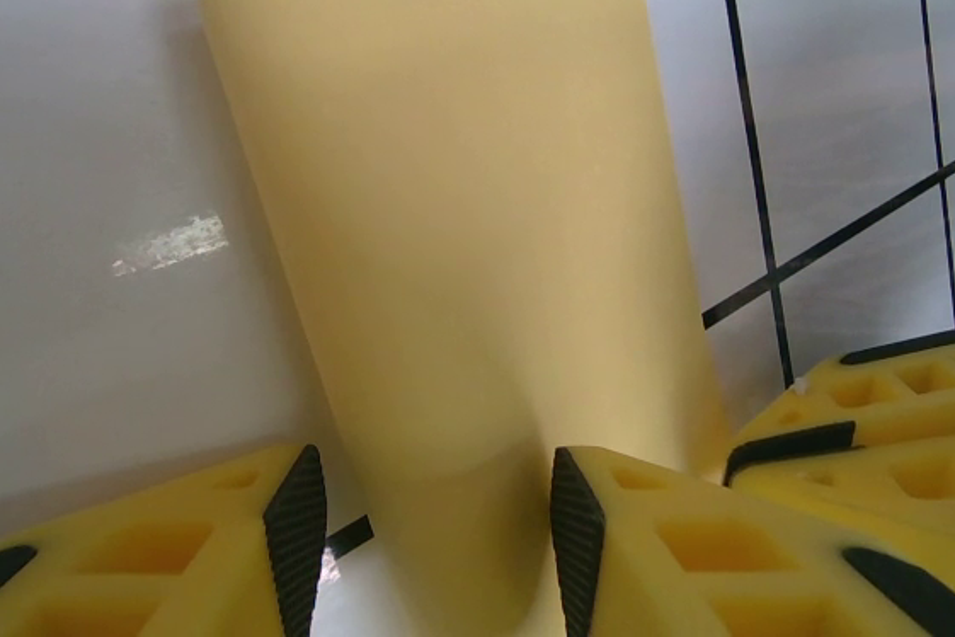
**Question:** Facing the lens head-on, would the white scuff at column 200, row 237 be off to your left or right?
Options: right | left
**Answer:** right

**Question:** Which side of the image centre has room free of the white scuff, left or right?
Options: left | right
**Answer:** right

